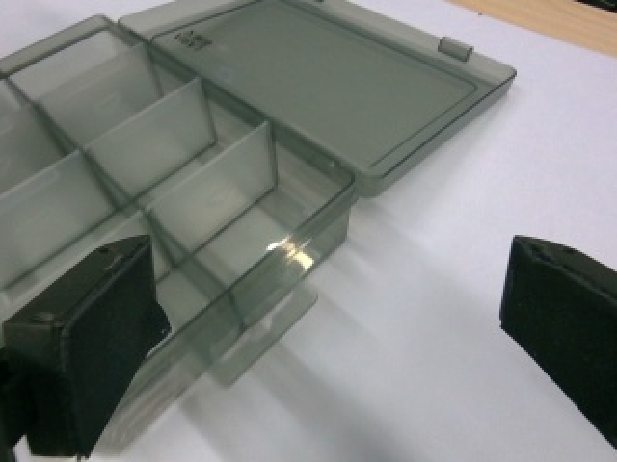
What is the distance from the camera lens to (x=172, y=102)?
0.19 meters

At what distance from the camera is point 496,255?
0.604 feet

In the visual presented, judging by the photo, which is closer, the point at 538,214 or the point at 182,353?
the point at 182,353

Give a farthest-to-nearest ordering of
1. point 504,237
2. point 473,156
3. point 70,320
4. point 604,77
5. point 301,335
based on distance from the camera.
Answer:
point 604,77, point 473,156, point 504,237, point 301,335, point 70,320

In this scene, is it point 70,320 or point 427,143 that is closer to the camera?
point 70,320

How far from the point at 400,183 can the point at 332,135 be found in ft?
0.15

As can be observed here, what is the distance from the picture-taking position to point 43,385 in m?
0.06

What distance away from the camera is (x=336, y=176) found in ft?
0.54

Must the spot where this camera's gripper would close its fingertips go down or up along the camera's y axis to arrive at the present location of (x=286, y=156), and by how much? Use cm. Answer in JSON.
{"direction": "up", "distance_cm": 3.9}

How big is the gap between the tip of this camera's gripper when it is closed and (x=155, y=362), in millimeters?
57

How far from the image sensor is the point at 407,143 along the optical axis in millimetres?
220

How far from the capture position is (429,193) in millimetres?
205

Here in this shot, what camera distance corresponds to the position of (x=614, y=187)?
0.20 meters

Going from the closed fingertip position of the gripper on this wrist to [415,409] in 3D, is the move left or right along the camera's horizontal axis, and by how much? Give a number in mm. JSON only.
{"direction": "right", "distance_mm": 33}

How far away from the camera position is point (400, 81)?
253 millimetres

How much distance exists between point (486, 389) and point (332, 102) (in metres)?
0.17

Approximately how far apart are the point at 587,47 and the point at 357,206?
0.24m

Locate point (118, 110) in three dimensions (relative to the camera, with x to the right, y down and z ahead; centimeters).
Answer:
(-10.5, -6.7, 22.7)

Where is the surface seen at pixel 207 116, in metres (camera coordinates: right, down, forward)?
(-0.052, -0.059, 0.213)

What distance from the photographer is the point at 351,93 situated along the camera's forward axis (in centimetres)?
24.9

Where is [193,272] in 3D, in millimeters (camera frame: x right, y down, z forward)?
(-49, 18, 176)

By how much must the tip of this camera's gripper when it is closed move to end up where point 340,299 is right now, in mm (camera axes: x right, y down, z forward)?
(8, 22, 62)

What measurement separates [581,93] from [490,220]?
11.2 cm

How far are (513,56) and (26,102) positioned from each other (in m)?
0.28

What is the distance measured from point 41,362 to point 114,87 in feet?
0.64

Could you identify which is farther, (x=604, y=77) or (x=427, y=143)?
(x=604, y=77)

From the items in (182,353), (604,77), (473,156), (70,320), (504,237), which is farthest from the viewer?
(604,77)
